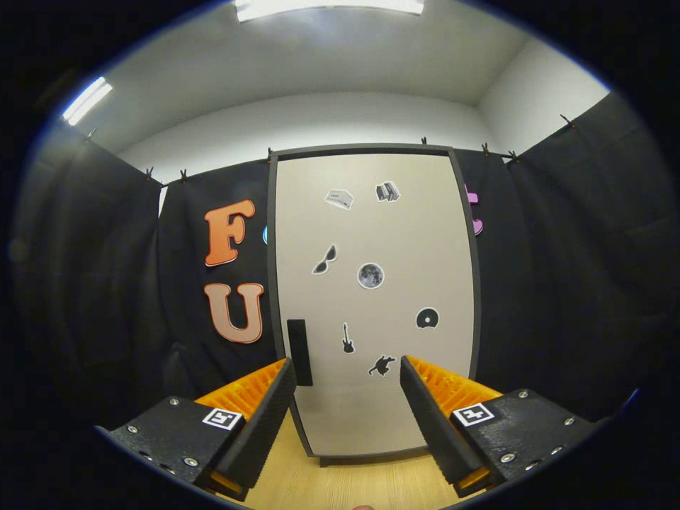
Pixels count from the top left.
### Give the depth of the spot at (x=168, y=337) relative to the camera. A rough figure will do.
Depth: 0.80 meters.

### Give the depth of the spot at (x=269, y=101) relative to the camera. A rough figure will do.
Depth: 1.43 meters.

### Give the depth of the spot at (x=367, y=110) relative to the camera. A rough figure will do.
Depth: 1.41 meters.

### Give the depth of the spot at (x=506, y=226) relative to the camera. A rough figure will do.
Depth: 0.95 meters.

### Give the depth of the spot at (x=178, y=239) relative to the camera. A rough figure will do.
Depth: 0.94 meters.

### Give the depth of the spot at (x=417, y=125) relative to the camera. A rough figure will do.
Depth: 1.38 meters.

